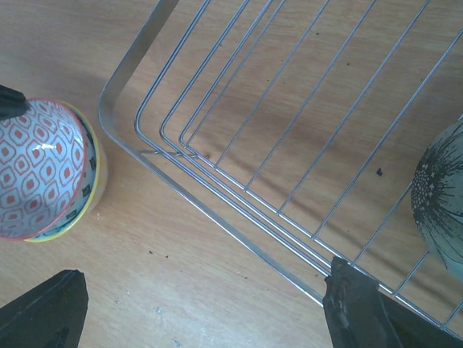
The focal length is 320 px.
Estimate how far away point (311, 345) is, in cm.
23.4
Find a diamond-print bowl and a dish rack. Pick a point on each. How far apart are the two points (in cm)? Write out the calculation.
Diamond-print bowl: pixel (27, 165), depth ≈ 28.9 cm
Dish rack: pixel (303, 118), depth ≈ 25.7 cm
Offset across the image ≈ 24.6 cm
Depth offset = 28.9 − 25.7 = 3.2 cm
Straight-line distance = √(offset across the image² + depth offset²) = √(24.6² + 3.2²) = 24.8 cm
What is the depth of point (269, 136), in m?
0.264
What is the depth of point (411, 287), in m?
0.219
